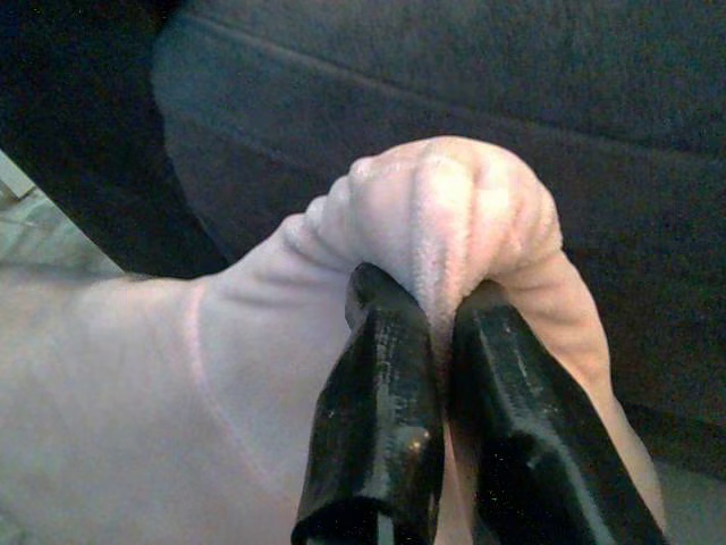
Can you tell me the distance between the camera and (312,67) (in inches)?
6.78

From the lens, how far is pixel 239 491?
0.461 ft

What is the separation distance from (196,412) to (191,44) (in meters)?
0.145

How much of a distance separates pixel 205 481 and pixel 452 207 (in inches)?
4.86

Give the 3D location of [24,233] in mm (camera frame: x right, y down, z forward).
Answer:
(-634, -55, 862)

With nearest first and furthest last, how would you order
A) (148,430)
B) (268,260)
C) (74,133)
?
(268,260) < (148,430) < (74,133)

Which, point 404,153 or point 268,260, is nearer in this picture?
point 404,153

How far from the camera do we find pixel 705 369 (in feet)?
0.607

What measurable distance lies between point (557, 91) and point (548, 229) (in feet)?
0.232

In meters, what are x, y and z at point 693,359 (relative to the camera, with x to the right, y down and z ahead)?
(0.132, 0.038, 0.183)

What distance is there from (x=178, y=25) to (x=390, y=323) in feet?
0.586

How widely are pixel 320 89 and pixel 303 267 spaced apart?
0.083 m

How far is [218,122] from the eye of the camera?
0.199 m

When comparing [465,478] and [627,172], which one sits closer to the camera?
[465,478]

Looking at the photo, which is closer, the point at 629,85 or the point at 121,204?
the point at 629,85

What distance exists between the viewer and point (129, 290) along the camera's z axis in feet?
0.563

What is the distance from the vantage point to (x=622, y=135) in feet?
0.475

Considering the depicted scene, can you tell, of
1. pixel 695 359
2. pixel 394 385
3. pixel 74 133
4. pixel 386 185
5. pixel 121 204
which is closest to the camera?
pixel 394 385

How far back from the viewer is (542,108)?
0.149 m

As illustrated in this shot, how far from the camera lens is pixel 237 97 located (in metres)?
0.189

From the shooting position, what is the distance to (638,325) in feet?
0.587

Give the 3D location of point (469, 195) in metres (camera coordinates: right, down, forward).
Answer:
(0.019, -0.012, 0.083)

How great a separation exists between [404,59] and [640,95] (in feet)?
0.247
